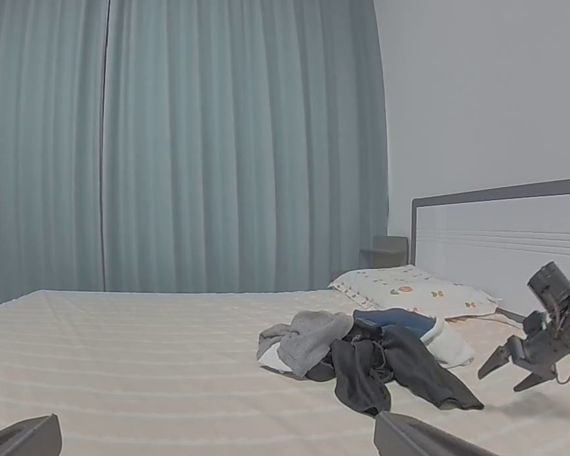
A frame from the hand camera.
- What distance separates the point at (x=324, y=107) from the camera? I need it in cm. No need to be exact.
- Roughly 204 centimeters.
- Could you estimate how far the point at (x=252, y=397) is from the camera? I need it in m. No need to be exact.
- Roughly 0.59 meters.
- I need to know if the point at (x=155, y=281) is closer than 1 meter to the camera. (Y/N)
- N.
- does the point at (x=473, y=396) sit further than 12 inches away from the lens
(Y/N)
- Y.
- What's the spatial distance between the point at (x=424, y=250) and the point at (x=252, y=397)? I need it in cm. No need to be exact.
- Roughly 133 centimeters.
